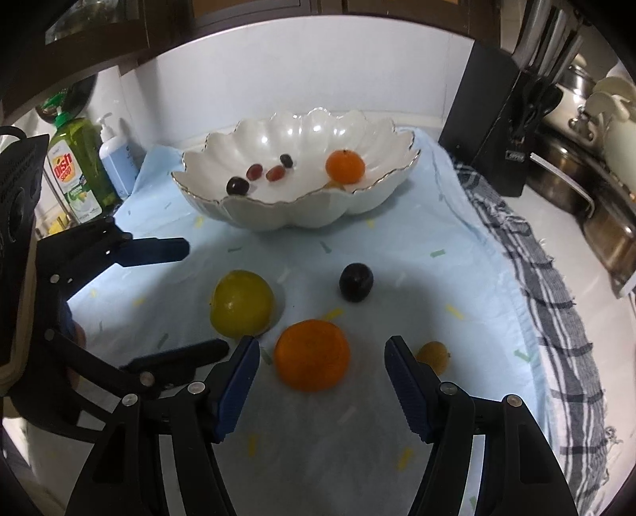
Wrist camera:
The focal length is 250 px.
<question>Give me the depth of the white scalloped bowl.
a. 152 mm
b. 261 mm</question>
<answer>b</answer>
<question>I need the actual distance from the white scalloped bowl at (398, 143) to the yellow-green apple at (243, 303), not the on-screen one.
a. 255 mm
b. 121 mm</question>
<answer>a</answer>
<question>Estimate the distance from the camera to the dark plum.
a. 175 mm
b. 307 mm</question>
<answer>a</answer>
<question>Ignore everything else; how wide is the dark plum?
a. 52 mm
b. 12 mm
c. 25 mm</question>
<answer>c</answer>
<question>How much distance lies between the small brown fruit at (435, 355) and the dark plum at (356, 282), point to point?
a. 288 mm
b. 76 mm
c. 561 mm
d. 148 mm</question>
<answer>b</answer>
